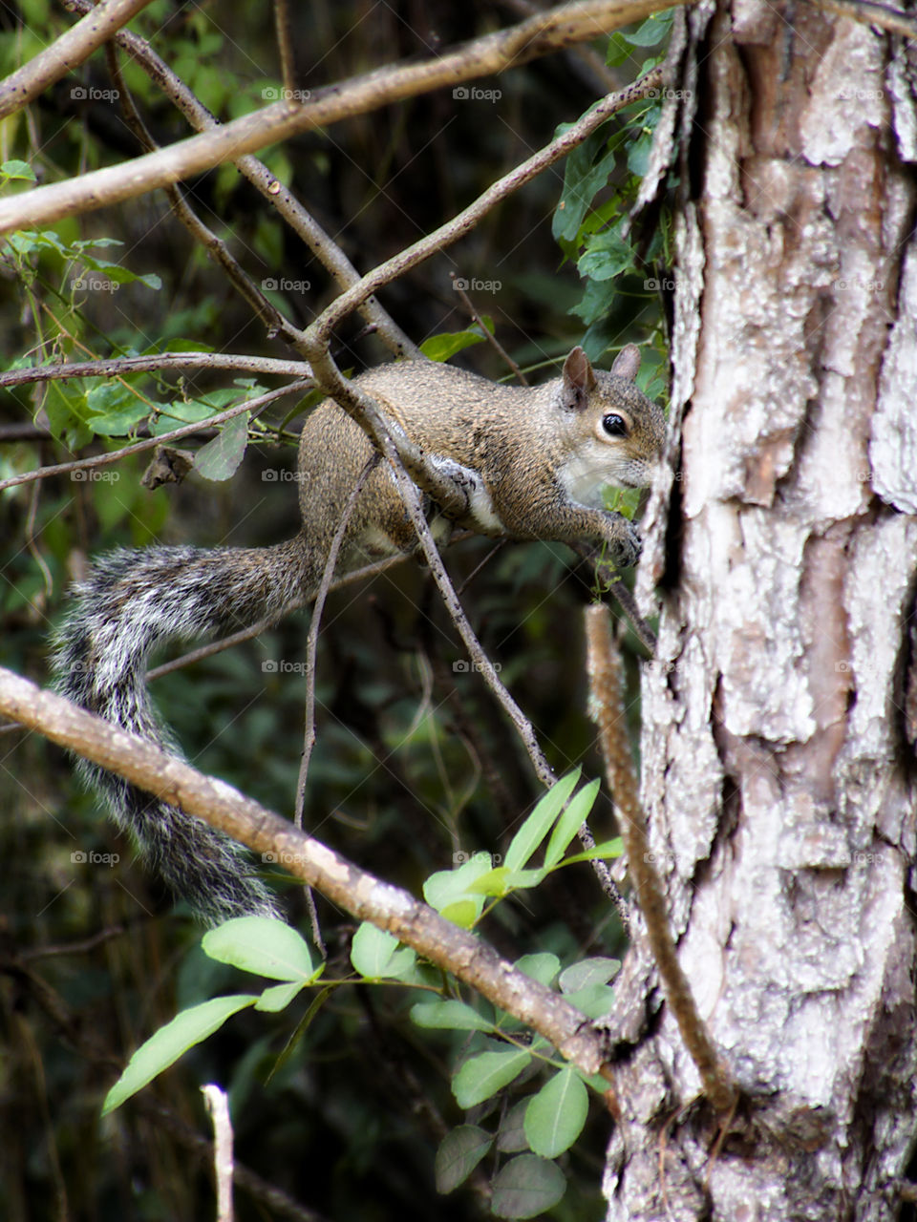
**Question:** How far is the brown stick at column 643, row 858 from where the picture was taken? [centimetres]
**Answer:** approx. 85.6 cm

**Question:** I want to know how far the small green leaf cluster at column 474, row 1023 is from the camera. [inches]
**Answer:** approx. 42.4 in

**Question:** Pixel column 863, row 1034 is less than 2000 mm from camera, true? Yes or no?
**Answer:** yes

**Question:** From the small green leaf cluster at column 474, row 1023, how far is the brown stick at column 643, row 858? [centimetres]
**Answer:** approx. 27.4 cm

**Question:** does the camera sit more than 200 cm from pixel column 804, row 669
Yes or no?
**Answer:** no

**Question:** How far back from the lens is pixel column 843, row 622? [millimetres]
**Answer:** approx. 985 mm

